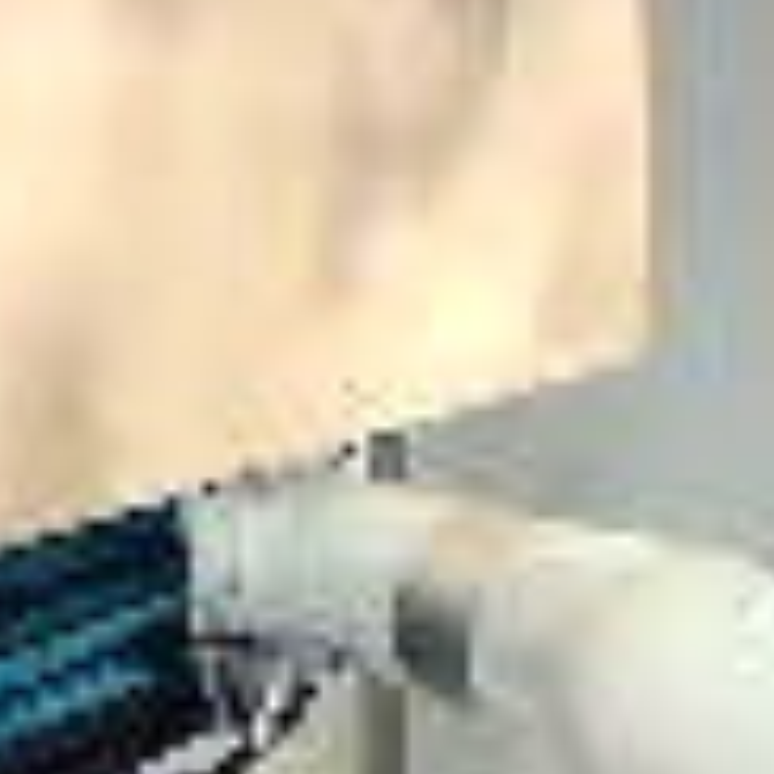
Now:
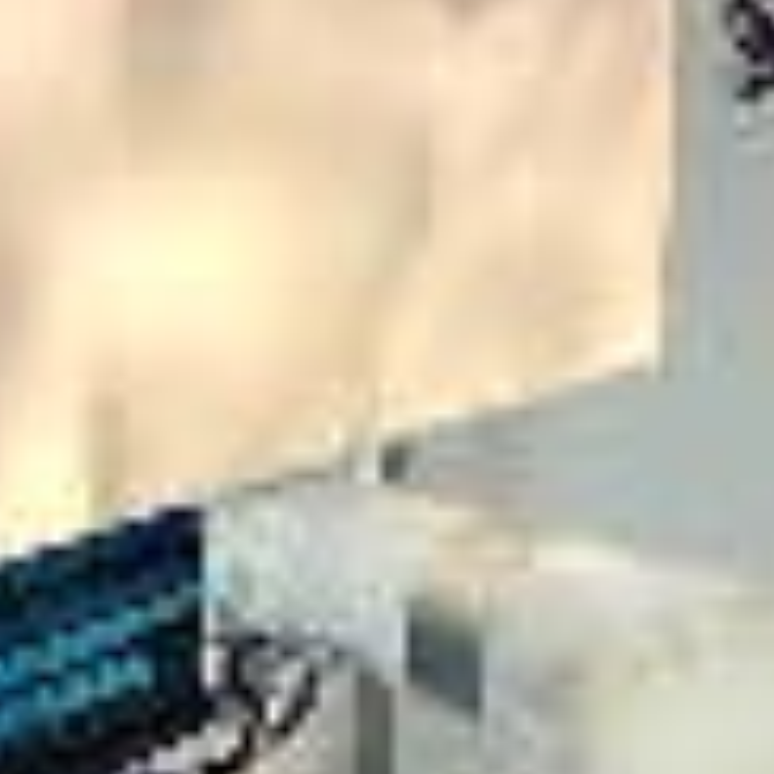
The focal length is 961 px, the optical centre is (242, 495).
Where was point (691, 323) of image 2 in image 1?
[680, 317]
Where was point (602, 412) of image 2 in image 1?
[594, 426]
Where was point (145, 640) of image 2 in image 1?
[139, 641]
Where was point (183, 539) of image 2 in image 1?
[170, 538]
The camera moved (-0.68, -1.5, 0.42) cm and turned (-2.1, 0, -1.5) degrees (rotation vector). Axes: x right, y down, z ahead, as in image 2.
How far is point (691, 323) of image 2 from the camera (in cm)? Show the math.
Match in image 1: (680, 317)
Lens distortion: too large to triangulate
Depth: about 115.6 cm
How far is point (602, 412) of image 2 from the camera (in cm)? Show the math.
Match in image 1: (594, 426)
Lens distortion: too large to triangulate
Depth: about 127.3 cm
